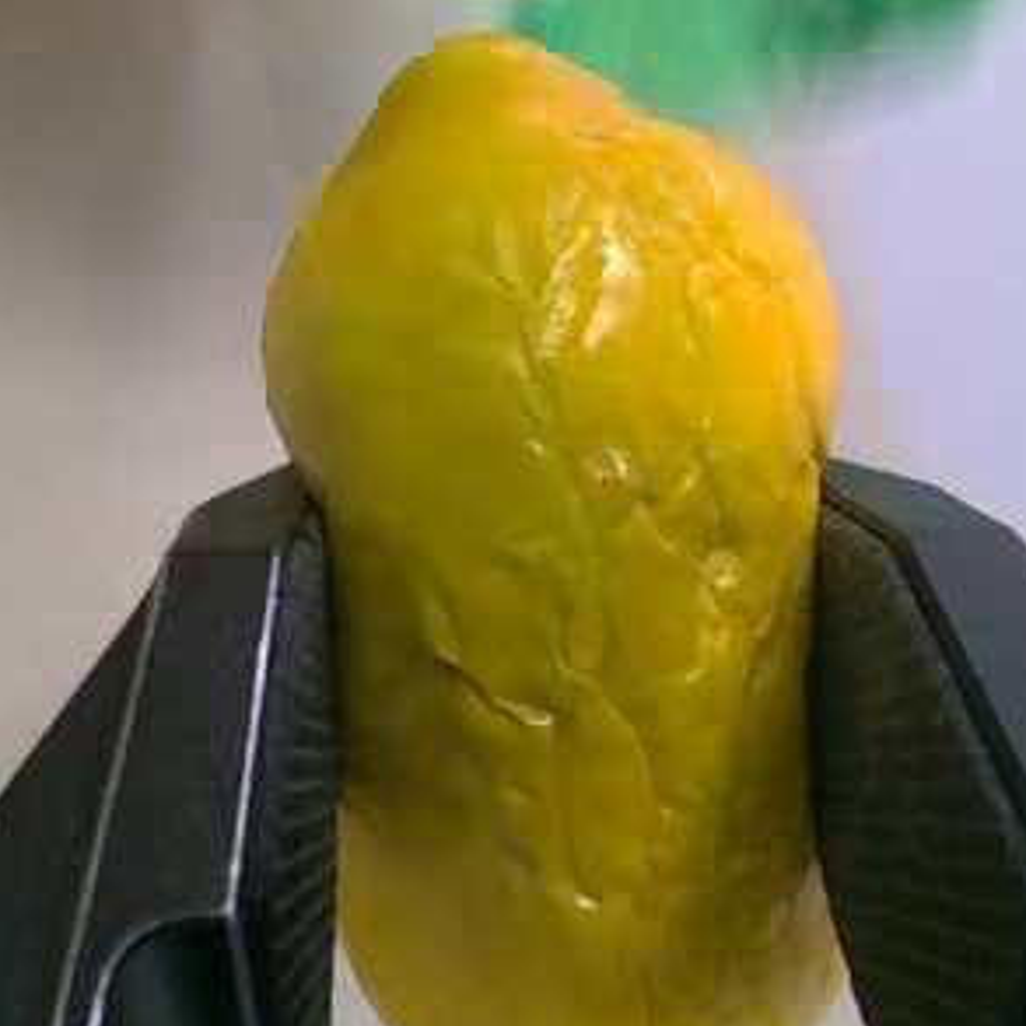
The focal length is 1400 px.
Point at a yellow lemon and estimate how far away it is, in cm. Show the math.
Pixel: (555, 740)
Edges: (335, 582), (811, 579)
Span in the image = √((811 - 335)² + (582 - 579)²) = 476 px
Physical span ≈ 2.8 cm
Depth = focal length · physical span / span in the image = 1400 · 2.8 / 476 = 8.2 cm
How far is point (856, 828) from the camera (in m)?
0.076
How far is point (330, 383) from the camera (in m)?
0.082
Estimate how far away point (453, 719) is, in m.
0.079
